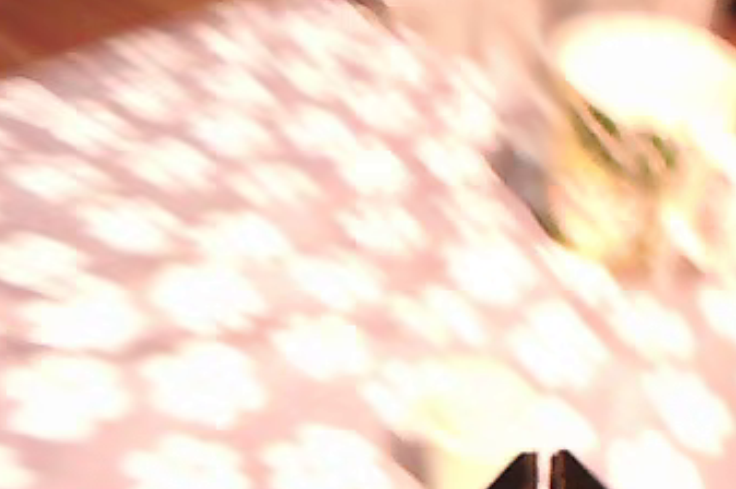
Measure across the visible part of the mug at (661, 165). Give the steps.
Actual size ~ 10.9 cm
Edge pixels: (661, 18), (661, 269)
Apparent size = 269 - 18 = 251 px
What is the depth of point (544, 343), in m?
0.365
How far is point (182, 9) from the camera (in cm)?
55.1
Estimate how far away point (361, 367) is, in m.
0.347
